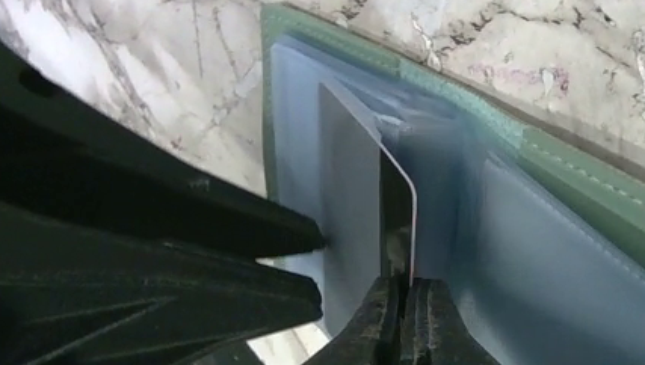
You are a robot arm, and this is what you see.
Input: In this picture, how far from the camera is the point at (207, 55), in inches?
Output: Along the camera's viewing axis, the point at (207, 55) is 10.0 inches out.
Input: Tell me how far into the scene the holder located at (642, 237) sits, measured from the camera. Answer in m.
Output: The holder located at (642, 237) is at a depth of 0.111 meters.
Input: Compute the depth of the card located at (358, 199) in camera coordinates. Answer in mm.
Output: In this image, the depth of the card located at (358, 199) is roughly 163 millimeters.
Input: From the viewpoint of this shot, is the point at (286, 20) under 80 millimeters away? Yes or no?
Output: No.
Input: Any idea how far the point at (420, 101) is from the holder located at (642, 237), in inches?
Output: From the point at (420, 101) to the holder located at (642, 237) it is 2.3 inches.
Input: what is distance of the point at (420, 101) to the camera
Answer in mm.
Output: Measured from the camera, the point at (420, 101) is 150 millimeters away.
